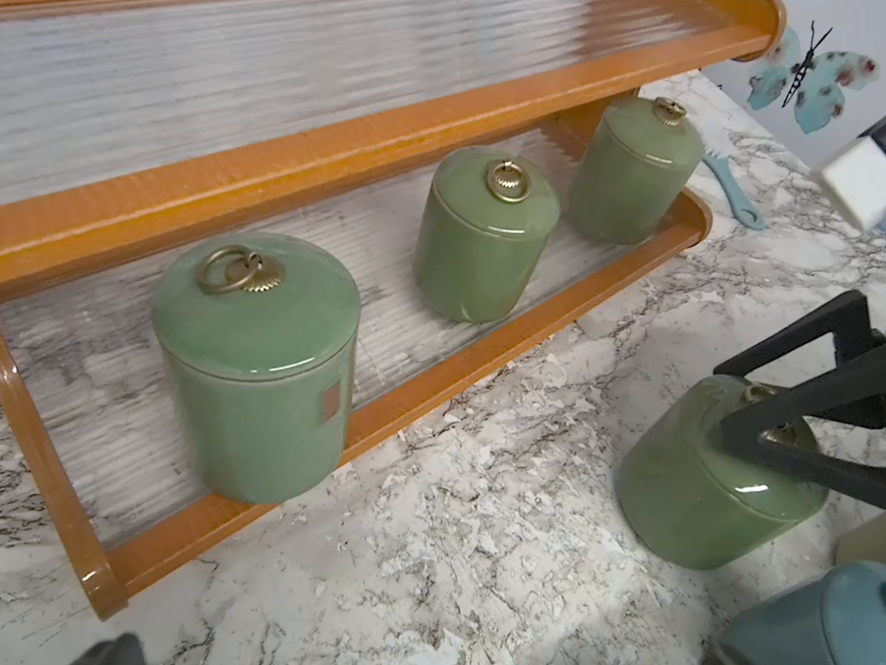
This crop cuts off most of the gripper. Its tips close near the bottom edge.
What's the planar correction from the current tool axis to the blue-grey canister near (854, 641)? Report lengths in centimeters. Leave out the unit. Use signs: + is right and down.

17.7, 11.6

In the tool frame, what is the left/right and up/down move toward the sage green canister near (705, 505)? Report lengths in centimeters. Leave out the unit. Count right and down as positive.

14.0, 10.1

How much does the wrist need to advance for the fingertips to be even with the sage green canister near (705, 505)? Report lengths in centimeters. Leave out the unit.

14.7

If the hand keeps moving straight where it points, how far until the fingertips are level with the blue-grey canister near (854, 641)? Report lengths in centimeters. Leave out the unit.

9.1

